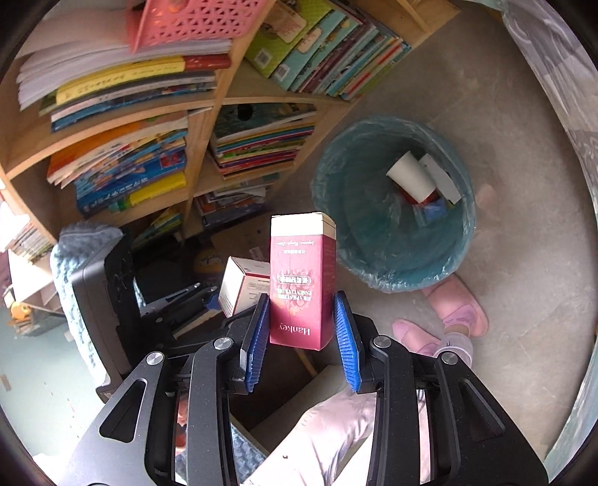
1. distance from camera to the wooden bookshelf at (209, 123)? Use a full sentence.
Seen from the camera, the wooden bookshelf at (209, 123) lies at a depth of 313 mm.
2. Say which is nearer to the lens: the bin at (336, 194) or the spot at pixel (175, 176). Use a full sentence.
Measured from the camera, the closer of the bin at (336, 194) and the spot at pixel (175, 176) is the bin at (336, 194).
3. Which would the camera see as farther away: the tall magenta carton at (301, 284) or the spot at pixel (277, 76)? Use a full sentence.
Of the tall magenta carton at (301, 284) and the spot at pixel (277, 76), the one sitting further away is the spot at pixel (277, 76).
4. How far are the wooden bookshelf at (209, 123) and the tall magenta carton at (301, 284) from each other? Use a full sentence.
The estimated distance from the tall magenta carton at (301, 284) to the wooden bookshelf at (209, 123) is 332 mm.
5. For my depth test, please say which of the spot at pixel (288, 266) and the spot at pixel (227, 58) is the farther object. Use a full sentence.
Depth comparison of the spot at pixel (288, 266) and the spot at pixel (227, 58): the farther is the spot at pixel (227, 58).
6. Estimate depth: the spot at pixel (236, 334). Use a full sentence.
The spot at pixel (236, 334) lies at roughly 86 mm from the camera.
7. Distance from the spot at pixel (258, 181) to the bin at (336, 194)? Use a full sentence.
The 3D distance between the bin at (336, 194) and the spot at pixel (258, 181) comes to 426 mm.
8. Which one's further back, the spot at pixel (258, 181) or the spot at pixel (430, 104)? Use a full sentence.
As for the spot at pixel (258, 181) and the spot at pixel (430, 104), the farther away is the spot at pixel (258, 181).
